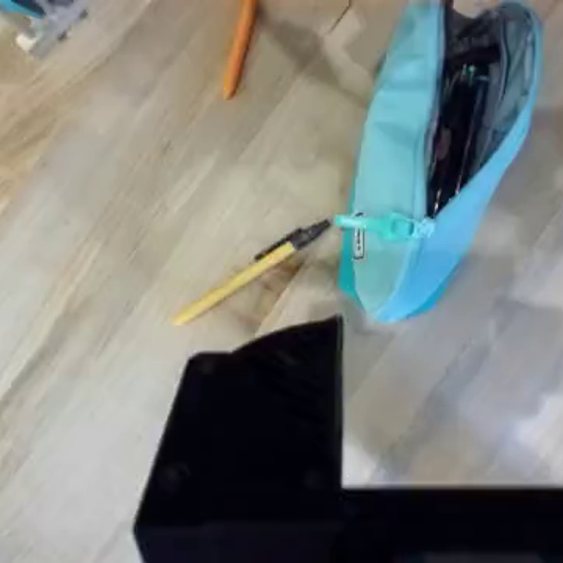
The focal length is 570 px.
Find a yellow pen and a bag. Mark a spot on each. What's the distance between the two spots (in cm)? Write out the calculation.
Yellow pen: at (302, 236), depth: about 44.0 cm
Bag: at (454, 96), depth: about 40.6 cm
Difference across the image: about 14.7 cm
Depth difference = 44.0 - 40.6 = 3.4 cm
Total distance = sqrt(difference across the image^2 + depth difference^2) = sqrt(14.7^2 + 3.4^2) = 15.1 cm
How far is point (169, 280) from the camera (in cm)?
45.4
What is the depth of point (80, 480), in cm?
45.2
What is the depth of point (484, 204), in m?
0.364
